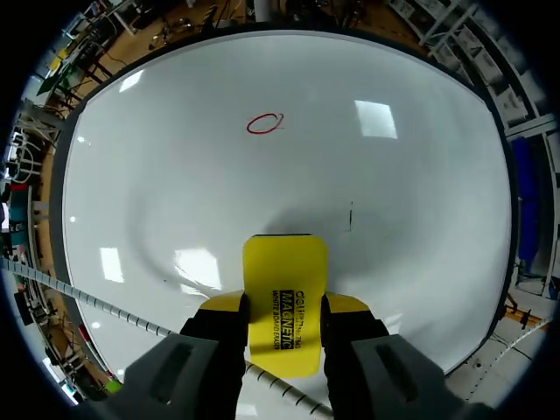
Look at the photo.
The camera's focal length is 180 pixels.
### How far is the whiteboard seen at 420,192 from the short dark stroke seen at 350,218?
The 3D distance between the whiteboard seen at 420,192 and the short dark stroke seen at 350,218 comes to 3.4 inches.

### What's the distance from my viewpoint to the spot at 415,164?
The spot at 415,164 sits 5.9 inches from the camera.

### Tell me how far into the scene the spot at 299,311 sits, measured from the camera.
The spot at 299,311 lies at roughly 3.5 inches from the camera.

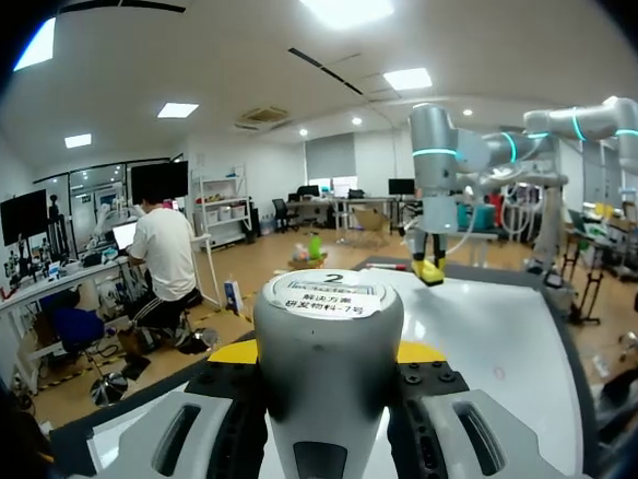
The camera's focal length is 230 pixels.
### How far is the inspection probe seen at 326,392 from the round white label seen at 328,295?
The 3D distance between the inspection probe seen at 326,392 and the round white label seen at 328,295 comes to 1.3 inches.

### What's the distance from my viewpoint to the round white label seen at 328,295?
The round white label seen at 328,295 sits 2.9 inches from the camera.

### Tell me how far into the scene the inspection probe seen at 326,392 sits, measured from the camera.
The inspection probe seen at 326,392 lies at roughly 2.4 inches from the camera.

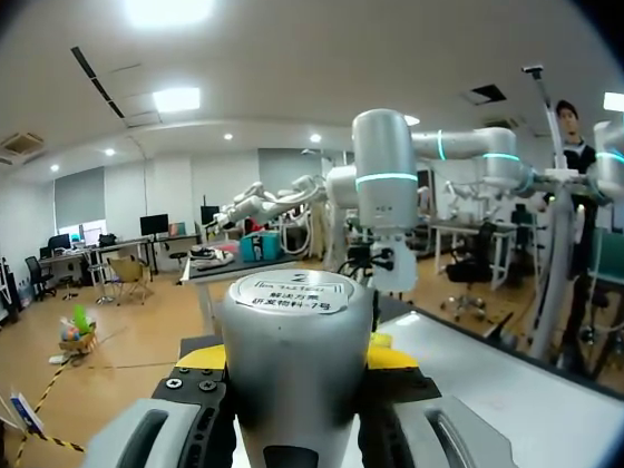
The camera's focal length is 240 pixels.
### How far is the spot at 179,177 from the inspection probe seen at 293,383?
The 3D distance between the spot at 179,177 and the inspection probe seen at 293,383 comes to 199.4 inches.

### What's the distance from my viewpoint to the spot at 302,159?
The spot at 302,159 sits 207.0 inches from the camera.

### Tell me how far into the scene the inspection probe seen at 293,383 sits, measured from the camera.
The inspection probe seen at 293,383 lies at roughly 2.4 inches from the camera.

